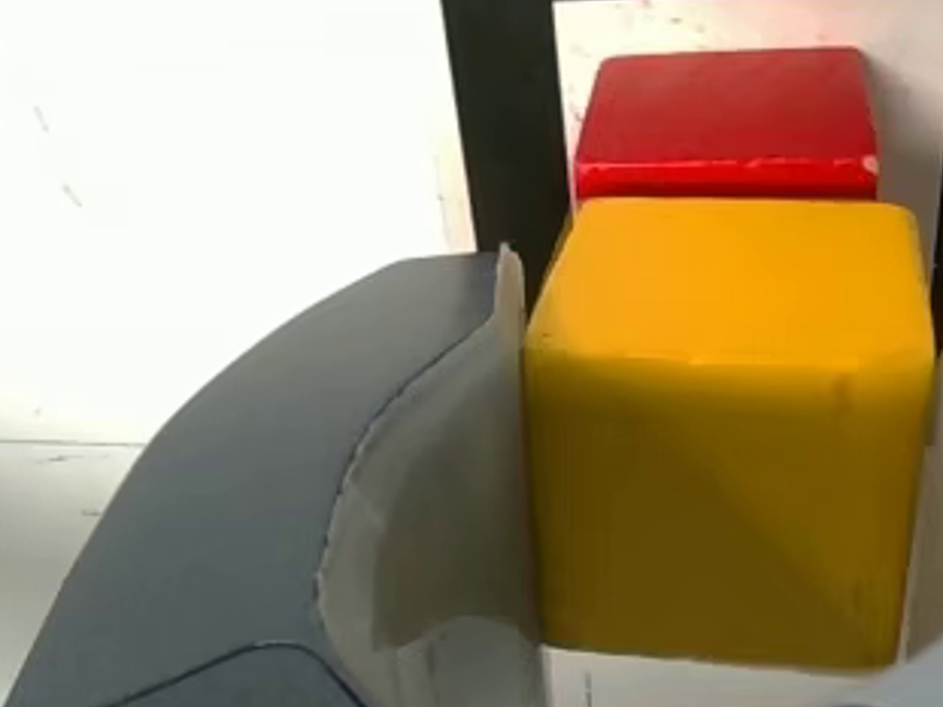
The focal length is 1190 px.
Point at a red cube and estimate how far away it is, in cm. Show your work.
Location: (723, 122)
Endpoints: (583, 126), (871, 123)
Apparent size = √((871 - 583)² + (126 - 123)²) = 288 px
Real size ≈ 3.9 cm
Distance from the camera = focal length · real size / apparent size = 1190 · 3.9 / 288 = 16.1 cm
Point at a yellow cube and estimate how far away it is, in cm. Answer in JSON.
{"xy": [732, 356], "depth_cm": 11.3}
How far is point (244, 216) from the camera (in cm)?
21.9
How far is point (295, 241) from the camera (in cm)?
22.1
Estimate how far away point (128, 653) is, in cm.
7.6
